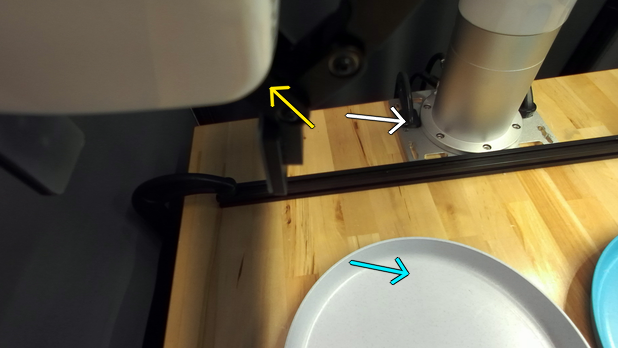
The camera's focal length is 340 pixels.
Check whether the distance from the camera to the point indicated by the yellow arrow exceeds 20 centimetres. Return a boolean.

false

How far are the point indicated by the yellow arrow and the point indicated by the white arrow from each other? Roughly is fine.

about 40 centimetres

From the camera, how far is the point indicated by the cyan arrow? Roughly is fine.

about 34 centimetres

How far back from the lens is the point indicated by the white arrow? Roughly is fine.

about 46 centimetres

